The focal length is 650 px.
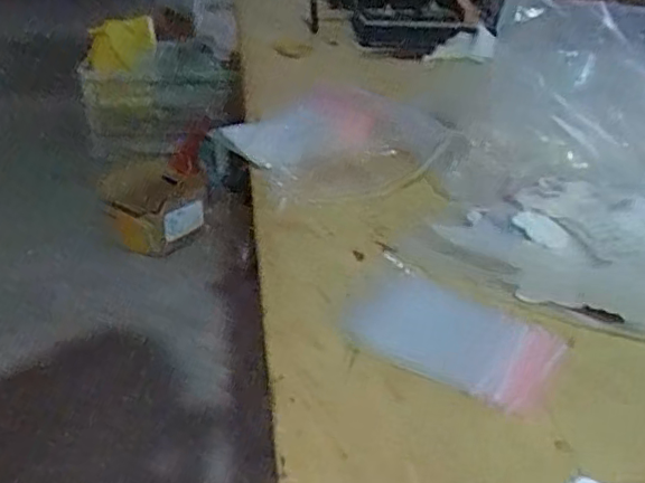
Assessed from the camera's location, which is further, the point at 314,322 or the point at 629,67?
the point at 629,67

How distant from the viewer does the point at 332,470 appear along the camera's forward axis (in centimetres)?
31.9

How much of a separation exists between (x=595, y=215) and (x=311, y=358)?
0.26m

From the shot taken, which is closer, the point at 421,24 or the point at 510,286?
the point at 510,286

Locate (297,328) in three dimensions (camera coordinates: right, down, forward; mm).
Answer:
(-16, 56, 415)

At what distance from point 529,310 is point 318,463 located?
7.45 inches

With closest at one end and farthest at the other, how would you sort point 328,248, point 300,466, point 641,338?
point 300,466 → point 641,338 → point 328,248

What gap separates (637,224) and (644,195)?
0.04 metres

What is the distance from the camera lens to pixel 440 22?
43.08 inches

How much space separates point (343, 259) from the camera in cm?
48.5

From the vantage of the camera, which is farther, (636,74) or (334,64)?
(334,64)

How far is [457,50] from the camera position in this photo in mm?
1145

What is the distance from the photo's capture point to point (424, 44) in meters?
1.19

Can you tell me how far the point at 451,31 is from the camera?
3.624ft

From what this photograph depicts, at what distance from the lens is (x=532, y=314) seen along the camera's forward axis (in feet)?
1.39

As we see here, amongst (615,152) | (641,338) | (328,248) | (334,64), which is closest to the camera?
(641,338)

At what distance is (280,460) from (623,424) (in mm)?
186

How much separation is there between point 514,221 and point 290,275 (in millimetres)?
181

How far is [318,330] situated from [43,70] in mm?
463

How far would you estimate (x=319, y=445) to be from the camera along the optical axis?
1.091 feet

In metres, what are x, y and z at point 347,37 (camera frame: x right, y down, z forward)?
(0.042, -0.341, 1.076)

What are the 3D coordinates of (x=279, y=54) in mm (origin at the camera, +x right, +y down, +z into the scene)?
(-65, -282, 974)

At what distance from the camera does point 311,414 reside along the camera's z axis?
35.3 centimetres
